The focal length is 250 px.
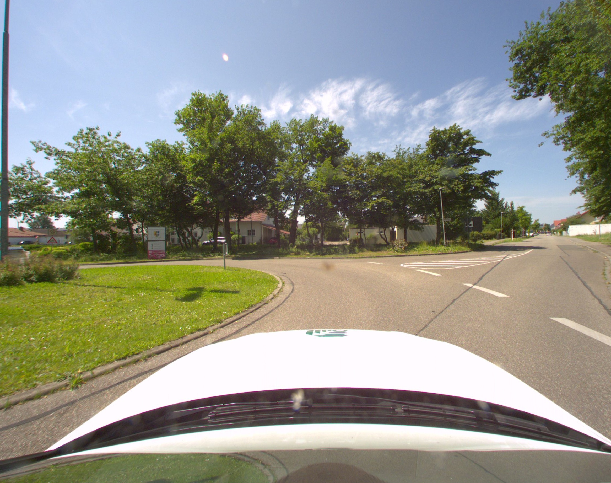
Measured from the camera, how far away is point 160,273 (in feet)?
30.7

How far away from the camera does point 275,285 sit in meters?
7.47

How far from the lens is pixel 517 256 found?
14023mm

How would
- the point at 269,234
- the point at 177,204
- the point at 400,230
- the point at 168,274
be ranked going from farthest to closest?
the point at 269,234 → the point at 400,230 → the point at 177,204 → the point at 168,274

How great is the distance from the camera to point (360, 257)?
17246 mm

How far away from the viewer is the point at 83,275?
27.3 feet

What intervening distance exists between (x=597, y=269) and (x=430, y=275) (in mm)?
6599

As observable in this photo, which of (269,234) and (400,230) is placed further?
(269,234)

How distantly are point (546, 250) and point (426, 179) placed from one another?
1004 centimetres

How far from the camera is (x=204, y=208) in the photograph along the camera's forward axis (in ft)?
90.1

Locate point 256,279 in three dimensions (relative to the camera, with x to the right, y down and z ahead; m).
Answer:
(-1.51, 1.18, 8.27)

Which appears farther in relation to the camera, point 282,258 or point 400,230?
point 400,230

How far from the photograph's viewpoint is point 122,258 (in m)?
21.5

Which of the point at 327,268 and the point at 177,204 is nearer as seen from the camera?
the point at 327,268

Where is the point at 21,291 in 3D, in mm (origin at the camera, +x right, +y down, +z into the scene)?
(-6296, 1092, 6207)

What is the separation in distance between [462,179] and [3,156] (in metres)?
24.1

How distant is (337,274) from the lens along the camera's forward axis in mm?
9454

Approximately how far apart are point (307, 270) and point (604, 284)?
936 cm

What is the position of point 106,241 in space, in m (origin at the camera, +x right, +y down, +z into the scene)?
(-19.52, -0.03, 26.72)

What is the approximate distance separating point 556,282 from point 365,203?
1613cm

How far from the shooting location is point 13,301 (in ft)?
18.3

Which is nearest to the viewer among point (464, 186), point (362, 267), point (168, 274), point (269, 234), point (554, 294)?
point (554, 294)

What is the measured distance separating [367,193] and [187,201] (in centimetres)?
1697
